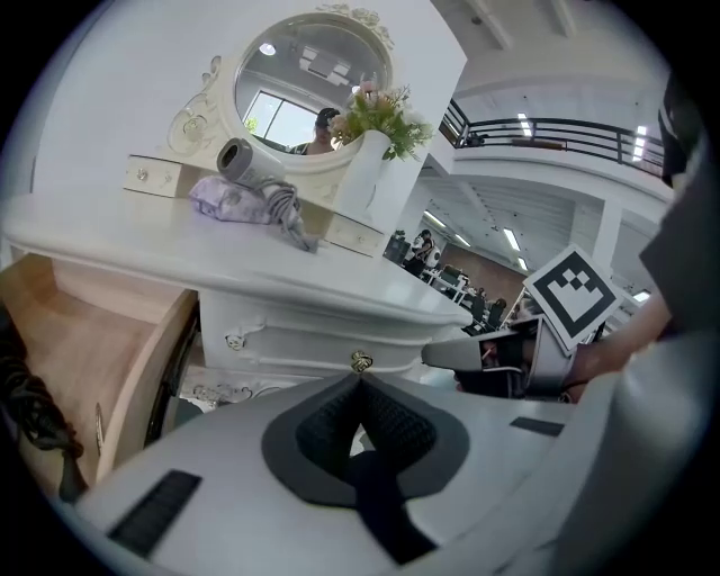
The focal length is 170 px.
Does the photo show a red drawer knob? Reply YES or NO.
NO

